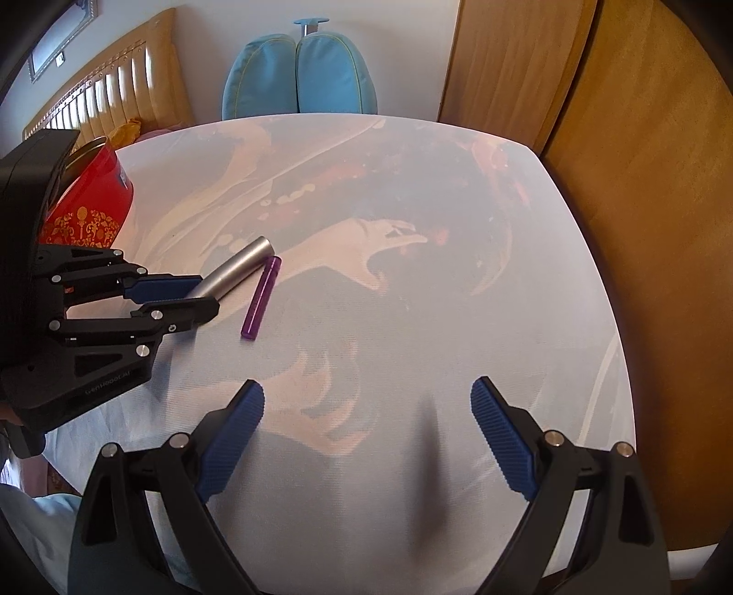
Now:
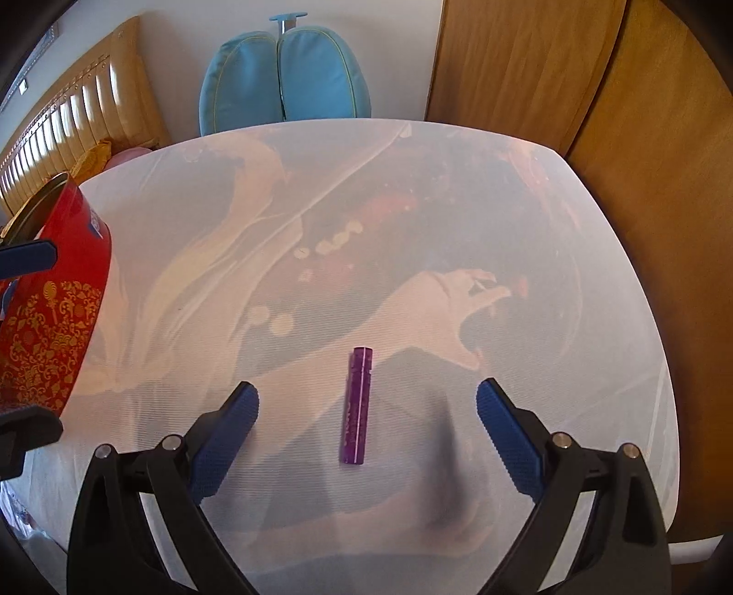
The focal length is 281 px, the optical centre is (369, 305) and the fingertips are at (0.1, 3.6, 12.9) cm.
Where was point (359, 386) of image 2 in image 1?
[264, 281]
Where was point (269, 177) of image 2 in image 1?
[258, 152]
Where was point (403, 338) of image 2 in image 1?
[318, 258]
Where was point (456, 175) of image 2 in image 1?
[409, 155]
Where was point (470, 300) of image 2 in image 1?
[385, 240]
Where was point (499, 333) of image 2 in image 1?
[406, 267]
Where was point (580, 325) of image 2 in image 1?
[502, 275]
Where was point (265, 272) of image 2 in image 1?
[236, 213]
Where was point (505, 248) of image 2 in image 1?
[434, 209]
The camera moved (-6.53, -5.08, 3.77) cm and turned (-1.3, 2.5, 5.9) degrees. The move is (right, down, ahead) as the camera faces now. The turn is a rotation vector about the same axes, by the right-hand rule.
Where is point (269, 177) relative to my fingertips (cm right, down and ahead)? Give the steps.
Same point in image 1: (258, 152)
Lens distortion: too large to triangulate
Depth ≈ 21.8 cm
Right of the camera ≈ -8.9 cm
Down from the camera ≈ -11.2 cm
From the fingertips = (right, down, depth) − fingertips = (-8.9, -11.2, 21.8) − (0.1, 3.6, 12.9) = (-9.0, -14.8, 8.9) cm
Between the fingers? no
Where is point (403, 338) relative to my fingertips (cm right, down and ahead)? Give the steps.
Same point in image 1: (318, 258)
Lens distortion: small
Without the rotation = (318, 258) rotated by (1.3, -2.5, -5.9) degrees = (300, 257)
Disparity in x = 300 − 403 = -103 px
Pixels from centre = 300 − 369 = -69 px
Depth = (focal length × move right − pixels from centre × move ahead) ÷ disparity = (281 × (-6.53) − (-69) × 3.77) ÷ (-103) = (-1834.93 − (-260.13)) ÷ (-103) = -1574.8 ÷ (-103) = 15.3 cm
Right of the camera = (x − centre x) × depth ÷ focal length = (403 − 369) × 15.3 ÷ 281 = 1.9 cm
Down from the camera = (y − centre y) × depth ÷ focal length = (338 − 305) × 15.3 ÷ 281 = 1.8 cm
From the fingertips = (right, down, depth) − fingertips = (1.9, 1.8, 15.3) − (0.1, 3.6, 12.9) = (1.8, -1.8, 2.4) cm
Between the fingers? no
